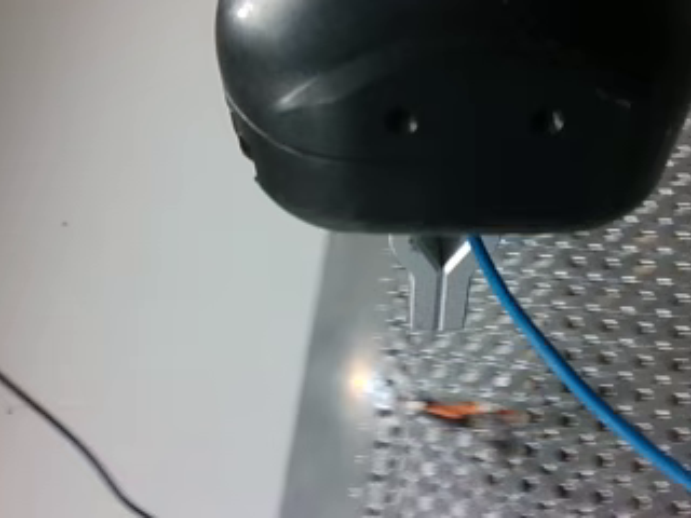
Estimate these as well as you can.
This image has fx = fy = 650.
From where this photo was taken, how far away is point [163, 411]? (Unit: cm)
approximately 47.0 centimeters
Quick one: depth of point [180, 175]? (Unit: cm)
approximately 53.7 centimeters
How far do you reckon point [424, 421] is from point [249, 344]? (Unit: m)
approximately 0.138 meters
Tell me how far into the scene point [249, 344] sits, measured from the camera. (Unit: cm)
approximately 46.6 centimeters
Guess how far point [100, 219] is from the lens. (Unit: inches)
approximately 21.5 inches
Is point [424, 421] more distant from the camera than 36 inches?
no
